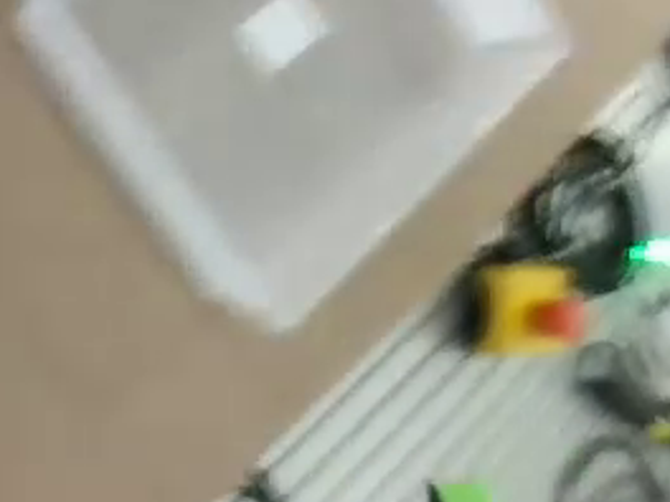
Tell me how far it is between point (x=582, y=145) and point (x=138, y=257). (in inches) 19.1 inches
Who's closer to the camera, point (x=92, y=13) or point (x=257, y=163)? point (x=92, y=13)
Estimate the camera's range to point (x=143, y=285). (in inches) 19.8 inches
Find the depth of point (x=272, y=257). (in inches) 21.1 inches
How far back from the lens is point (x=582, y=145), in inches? 32.8 inches
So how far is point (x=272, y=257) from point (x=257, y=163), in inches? 2.4 inches
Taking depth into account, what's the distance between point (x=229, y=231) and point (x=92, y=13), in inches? 5.9 inches
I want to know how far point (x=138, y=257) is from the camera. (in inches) 19.7 inches
